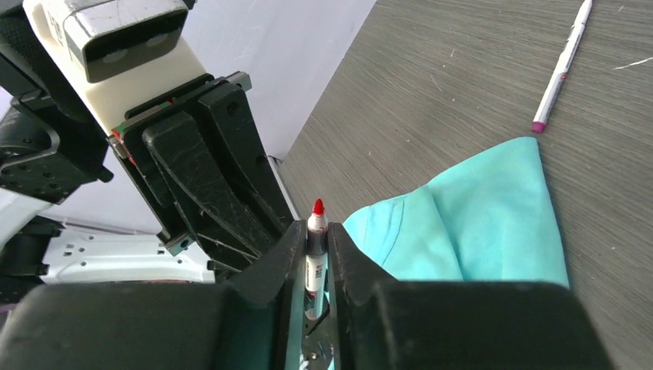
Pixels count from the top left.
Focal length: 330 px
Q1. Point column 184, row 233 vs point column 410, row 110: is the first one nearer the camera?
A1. Yes.

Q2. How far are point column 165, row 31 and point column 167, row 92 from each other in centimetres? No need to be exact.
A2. Approximately 3 cm.

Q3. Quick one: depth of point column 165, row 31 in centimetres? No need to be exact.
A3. Approximately 14 cm.

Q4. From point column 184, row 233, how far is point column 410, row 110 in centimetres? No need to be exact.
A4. Approximately 34 cm.

